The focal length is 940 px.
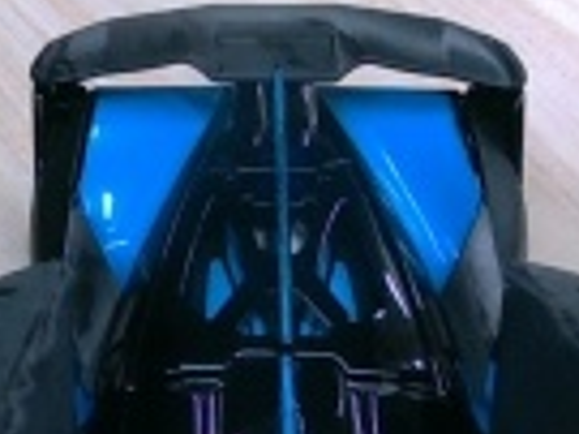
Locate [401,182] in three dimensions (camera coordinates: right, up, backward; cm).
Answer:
(1.3, 0.4, -11.4)

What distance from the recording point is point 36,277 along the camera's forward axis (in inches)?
3.52

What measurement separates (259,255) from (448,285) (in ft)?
0.075

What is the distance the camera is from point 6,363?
7.1 centimetres

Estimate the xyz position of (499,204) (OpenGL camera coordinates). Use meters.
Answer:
(0.024, 0.001, -0.112)

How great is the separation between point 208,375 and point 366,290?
0.88 inches

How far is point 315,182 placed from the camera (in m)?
0.122

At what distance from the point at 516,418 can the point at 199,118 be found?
0.196ft

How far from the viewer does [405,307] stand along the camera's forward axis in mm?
107

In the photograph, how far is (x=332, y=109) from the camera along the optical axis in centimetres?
12.8

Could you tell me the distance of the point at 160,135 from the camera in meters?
0.118

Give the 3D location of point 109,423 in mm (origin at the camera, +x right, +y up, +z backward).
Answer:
(-18, -20, -90)

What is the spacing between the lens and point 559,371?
8.1cm

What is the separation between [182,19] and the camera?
129 millimetres

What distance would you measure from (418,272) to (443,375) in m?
0.014

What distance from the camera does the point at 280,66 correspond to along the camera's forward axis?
0.130m

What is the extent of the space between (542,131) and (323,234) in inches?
2.76

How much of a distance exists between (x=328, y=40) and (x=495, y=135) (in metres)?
0.027
